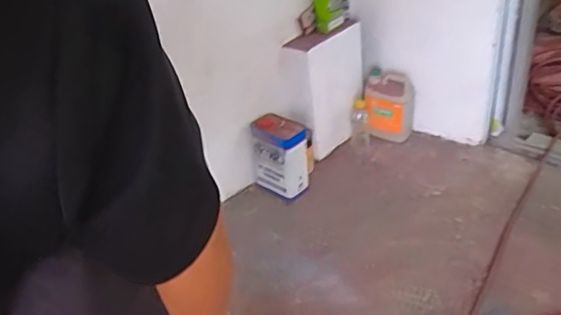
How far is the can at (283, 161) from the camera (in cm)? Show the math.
Endpoints: (277, 114), (284, 198)
True span ≈ 28.2 cm
Apparent span = sqrt((284 - 277)^2 + (198 - 114)^2) = 84 px
Focal length ≈ 510 px
Distance from the camera = focal length * true span / apparent span = 510 * 28.2 / 84 = 171.2 cm
